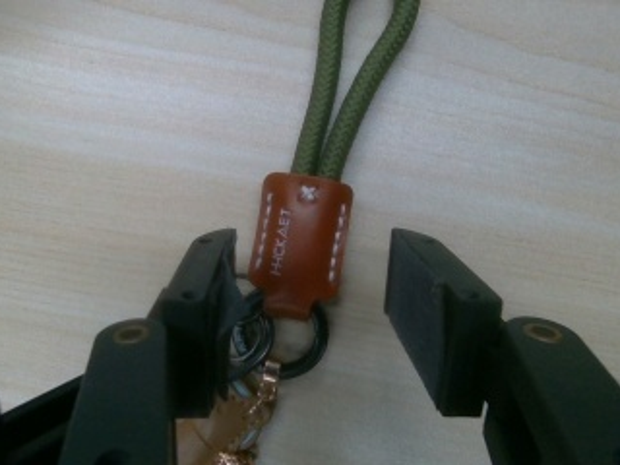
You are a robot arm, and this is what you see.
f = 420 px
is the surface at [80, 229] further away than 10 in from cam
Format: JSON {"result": false}
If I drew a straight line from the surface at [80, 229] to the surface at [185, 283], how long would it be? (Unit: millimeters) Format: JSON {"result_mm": 82}
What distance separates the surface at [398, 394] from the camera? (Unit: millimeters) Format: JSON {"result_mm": 135}
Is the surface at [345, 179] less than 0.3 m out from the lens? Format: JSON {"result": true}
